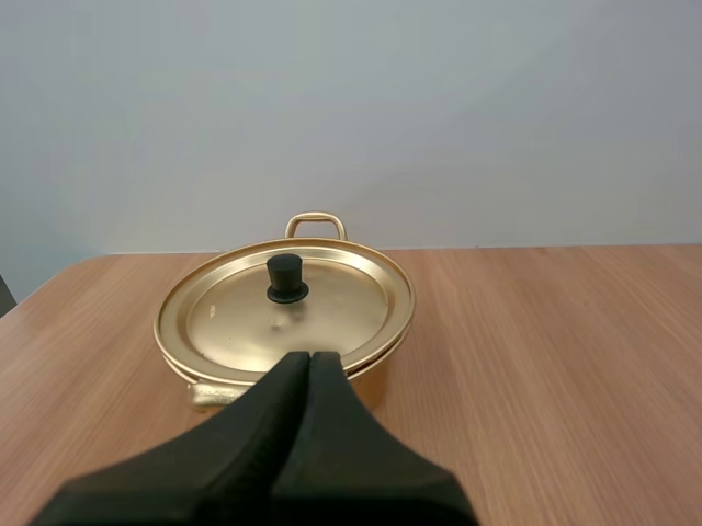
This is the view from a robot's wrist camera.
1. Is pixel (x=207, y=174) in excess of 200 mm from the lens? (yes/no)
Yes
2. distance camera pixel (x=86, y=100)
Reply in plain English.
That's 426 mm.
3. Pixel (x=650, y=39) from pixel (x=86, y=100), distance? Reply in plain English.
The distance is about 551 mm.
